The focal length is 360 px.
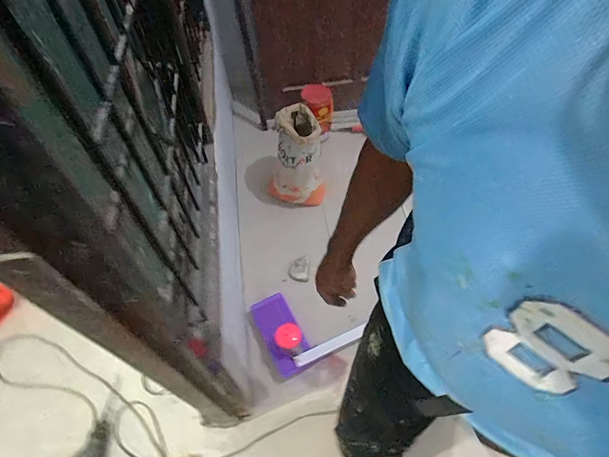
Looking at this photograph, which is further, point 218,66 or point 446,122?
point 218,66

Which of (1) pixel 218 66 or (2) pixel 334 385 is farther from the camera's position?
(1) pixel 218 66

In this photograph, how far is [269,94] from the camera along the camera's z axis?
1835mm

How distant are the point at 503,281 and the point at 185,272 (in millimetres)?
735

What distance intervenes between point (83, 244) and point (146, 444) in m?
0.78

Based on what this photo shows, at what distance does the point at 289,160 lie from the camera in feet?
4.43

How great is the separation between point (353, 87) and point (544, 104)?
72.97 inches

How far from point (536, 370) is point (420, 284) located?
0.12 metres

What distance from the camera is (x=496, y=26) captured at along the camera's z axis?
0.19 metres

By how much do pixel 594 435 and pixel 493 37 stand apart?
26.3 cm

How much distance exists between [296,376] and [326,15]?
1540 mm

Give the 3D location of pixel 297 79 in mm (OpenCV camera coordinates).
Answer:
(-36, -758, 1841)

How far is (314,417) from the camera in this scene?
1140mm

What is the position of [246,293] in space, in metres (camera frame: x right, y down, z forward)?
(-0.249, 0.279, 1.559)

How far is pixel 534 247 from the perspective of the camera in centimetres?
19.8

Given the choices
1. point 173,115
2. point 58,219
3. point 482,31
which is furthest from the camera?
point 173,115

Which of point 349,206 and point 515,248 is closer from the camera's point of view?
point 515,248

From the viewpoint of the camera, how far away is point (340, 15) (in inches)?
67.03

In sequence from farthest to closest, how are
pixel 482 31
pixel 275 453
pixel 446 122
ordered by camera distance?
pixel 275 453 > pixel 446 122 > pixel 482 31

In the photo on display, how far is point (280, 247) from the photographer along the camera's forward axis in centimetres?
172.9

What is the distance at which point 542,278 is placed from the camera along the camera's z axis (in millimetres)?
204

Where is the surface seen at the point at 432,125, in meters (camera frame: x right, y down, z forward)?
(0.084, -0.068, 0.238)

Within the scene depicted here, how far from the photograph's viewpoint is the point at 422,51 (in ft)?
0.75
